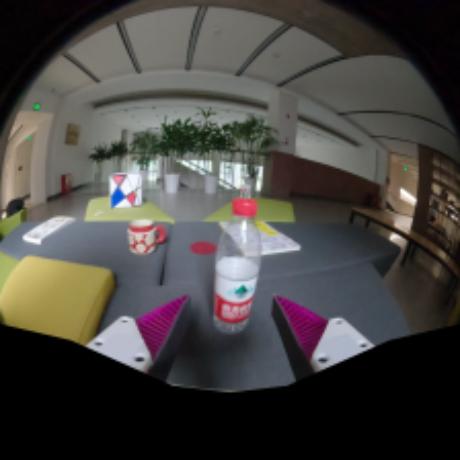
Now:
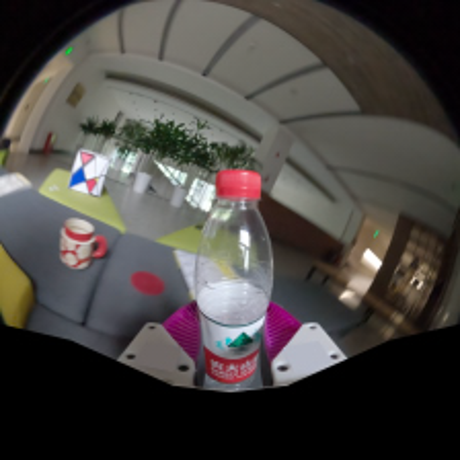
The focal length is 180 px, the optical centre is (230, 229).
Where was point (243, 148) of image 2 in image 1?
[254, 121]
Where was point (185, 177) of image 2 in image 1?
[211, 164]
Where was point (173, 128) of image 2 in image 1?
[182, 125]
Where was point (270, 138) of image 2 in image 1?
[275, 103]
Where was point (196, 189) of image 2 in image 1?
[225, 172]
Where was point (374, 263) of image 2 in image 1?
[411, 199]
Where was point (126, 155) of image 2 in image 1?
[146, 164]
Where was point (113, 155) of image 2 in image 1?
[135, 169]
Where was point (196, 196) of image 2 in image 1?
[227, 178]
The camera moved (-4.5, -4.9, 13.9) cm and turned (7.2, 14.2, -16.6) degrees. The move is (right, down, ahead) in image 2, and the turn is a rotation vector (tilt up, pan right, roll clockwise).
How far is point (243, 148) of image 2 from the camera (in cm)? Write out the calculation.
In image 1: (254, 121)
Lens distortion: too large to triangulate
Depth by eye ≈ 382.3 cm
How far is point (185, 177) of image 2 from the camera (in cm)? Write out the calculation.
In image 1: (211, 164)
Lens distortion: small
With the camera's turn undone = (211, 164) rotated by (-7.2, -14.2, 16.6) degrees = (183, 177)
Disparity in x = 183 − 185 = -2 px, too small to triangulate
Depth by eye ≈ 499.1 cm
